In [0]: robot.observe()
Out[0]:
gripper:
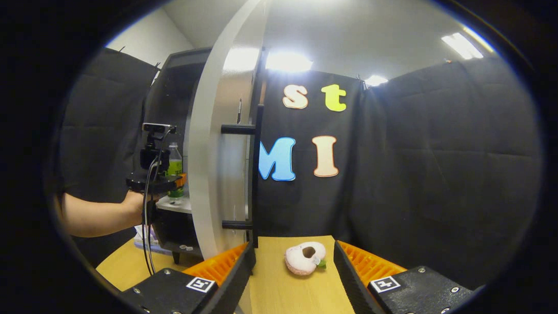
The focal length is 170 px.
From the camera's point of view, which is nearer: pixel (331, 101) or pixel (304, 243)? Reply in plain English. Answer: Of pixel (331, 101) and pixel (304, 243), nearest the camera position is pixel (304, 243).
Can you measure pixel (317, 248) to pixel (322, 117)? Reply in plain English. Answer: The distance from pixel (317, 248) to pixel (322, 117) is 0.920 m.
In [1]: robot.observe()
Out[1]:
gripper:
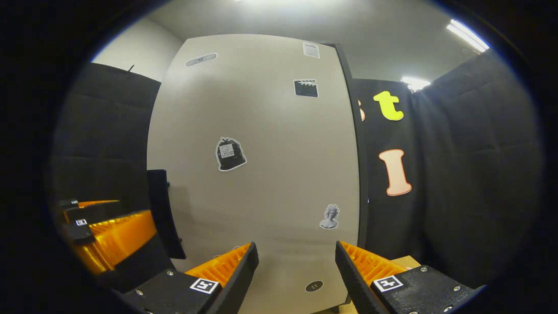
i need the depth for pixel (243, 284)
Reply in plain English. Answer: The picture puts pixel (243, 284) at a depth of 0.083 m.
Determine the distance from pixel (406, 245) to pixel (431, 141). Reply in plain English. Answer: The distance from pixel (406, 245) to pixel (431, 141) is 0.677 m.
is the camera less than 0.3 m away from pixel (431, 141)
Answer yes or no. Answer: no
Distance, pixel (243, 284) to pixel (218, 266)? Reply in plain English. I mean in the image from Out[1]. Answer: The actual distance between pixel (243, 284) and pixel (218, 266) is close to 0.024 m.
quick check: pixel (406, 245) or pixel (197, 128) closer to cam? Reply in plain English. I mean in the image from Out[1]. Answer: From the camera's viewpoint, the closer of pixel (406, 245) and pixel (197, 128) is pixel (197, 128).
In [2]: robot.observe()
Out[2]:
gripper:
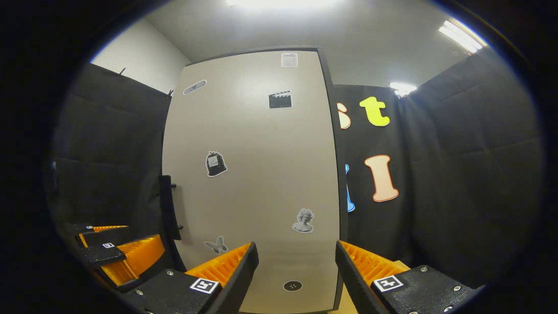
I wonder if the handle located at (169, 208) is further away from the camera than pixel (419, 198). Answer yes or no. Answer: no
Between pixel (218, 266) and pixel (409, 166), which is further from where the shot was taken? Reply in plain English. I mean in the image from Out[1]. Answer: Between pixel (409, 166) and pixel (218, 266), the greater distance from the camera belongs to pixel (409, 166).
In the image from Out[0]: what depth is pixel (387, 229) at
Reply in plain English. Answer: The camera sees pixel (387, 229) at a depth of 0.693 m.
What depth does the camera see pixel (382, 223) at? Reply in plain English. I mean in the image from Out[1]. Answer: Measured from the camera, pixel (382, 223) is 0.625 m away.
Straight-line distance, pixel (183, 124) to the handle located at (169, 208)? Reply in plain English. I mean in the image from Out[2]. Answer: Going straight from pixel (183, 124) to the handle located at (169, 208) covers 0.210 m.
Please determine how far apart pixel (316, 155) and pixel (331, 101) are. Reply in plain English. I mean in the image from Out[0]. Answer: The distance separating pixel (316, 155) and pixel (331, 101) is roughly 0.505 m.
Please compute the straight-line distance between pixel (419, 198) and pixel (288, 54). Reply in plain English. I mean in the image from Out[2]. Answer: Going straight from pixel (419, 198) to pixel (288, 54) covers 0.910 m.
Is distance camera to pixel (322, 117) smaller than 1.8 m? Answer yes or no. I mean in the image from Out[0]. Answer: yes
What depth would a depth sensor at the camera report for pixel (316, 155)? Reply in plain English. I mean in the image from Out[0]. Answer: The depth of pixel (316, 155) is 1.021 m.
